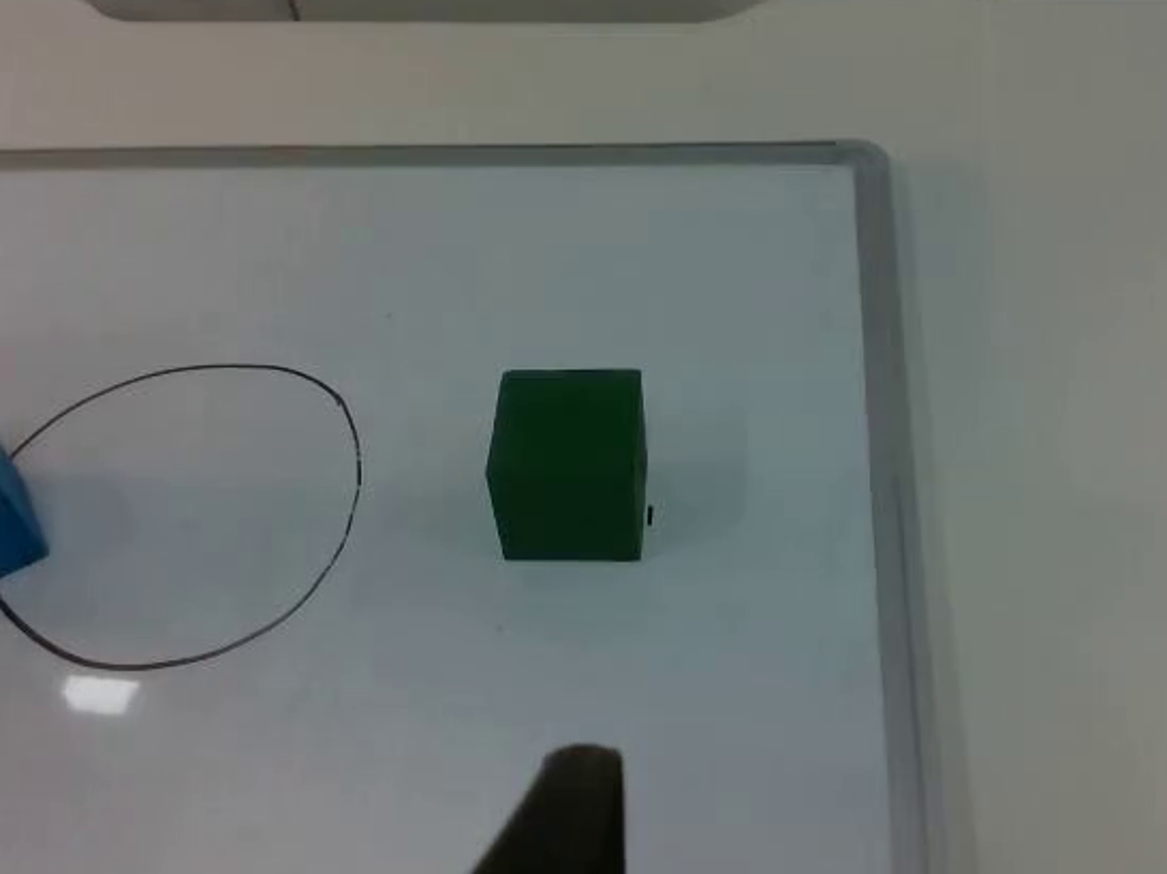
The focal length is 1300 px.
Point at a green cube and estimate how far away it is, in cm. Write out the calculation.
Position in the image: (565, 464)
Opposite edges: (566, 370), (566, 560)
Span in the image = 560 - 370 = 190 px
True span ≈ 6.7 cm
Depth = focal length × true span / span in the image = 1300 × 6.7 / 190 = 45.8 cm
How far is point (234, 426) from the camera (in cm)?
51.4
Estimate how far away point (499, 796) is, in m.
0.40
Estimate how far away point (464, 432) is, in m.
0.51
